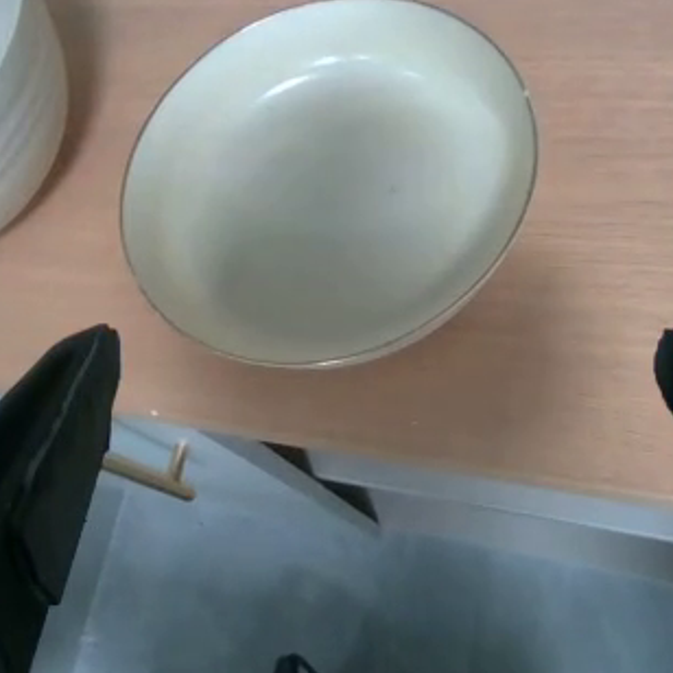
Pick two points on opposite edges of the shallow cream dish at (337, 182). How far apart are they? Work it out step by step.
Actual span ≈ 15.5 cm
Edges: (123, 182), (534, 182)
Span in the image = 534 − 123 = 411 px
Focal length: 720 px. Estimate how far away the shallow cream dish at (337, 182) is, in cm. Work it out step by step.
Depth = focal length × actual span / span in the image = 720 × 15.5 / 411 = 27.2 cm
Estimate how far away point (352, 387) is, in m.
0.251
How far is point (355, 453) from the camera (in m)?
0.243
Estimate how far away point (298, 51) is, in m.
0.295
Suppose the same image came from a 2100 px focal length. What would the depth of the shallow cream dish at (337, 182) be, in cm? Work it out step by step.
Depth = focal length × actual span / span in the image = 2100 × 15.5 / 411 = 79.2 cm
